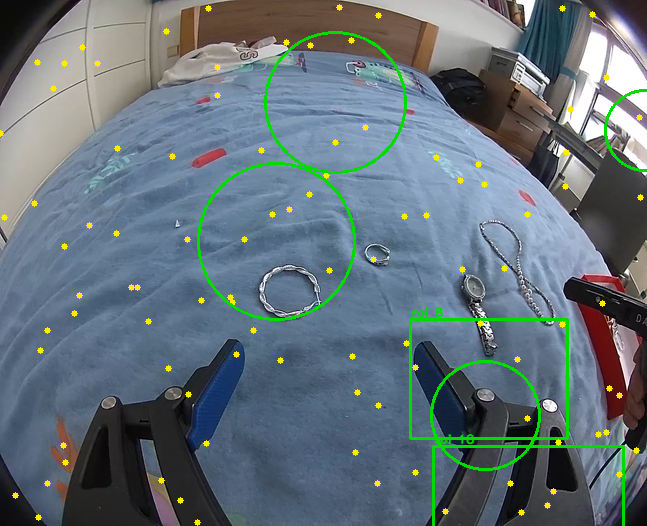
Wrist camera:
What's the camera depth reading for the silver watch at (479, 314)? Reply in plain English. The camera sees the silver watch at (479, 314) at a depth of 0.175 meters.
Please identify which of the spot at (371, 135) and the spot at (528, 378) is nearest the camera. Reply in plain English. Comparing the spot at (371, 135) with the spot at (528, 378), the nearer to the camera is the spot at (528, 378).
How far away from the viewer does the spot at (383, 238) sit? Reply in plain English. The range from the camera to the spot at (383, 238) is 0.205 meters.
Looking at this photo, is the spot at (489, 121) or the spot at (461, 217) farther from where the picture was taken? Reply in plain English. Between the spot at (461, 217) and the spot at (489, 121), the one that lies farther from the camera is the spot at (489, 121).
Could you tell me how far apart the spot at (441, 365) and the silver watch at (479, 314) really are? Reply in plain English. In the real scene, the spot at (441, 365) and the silver watch at (479, 314) are separated by 0.117 meters, point to point.
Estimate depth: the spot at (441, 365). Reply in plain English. The photo places the spot at (441, 365) at a depth of 0.088 meters.
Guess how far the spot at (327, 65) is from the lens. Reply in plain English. The camera is separated from the spot at (327, 65) by 0.822 meters.
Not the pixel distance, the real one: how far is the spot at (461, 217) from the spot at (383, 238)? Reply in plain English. A straight line from the spot at (461, 217) to the spot at (383, 238) would be 0.120 meters long.
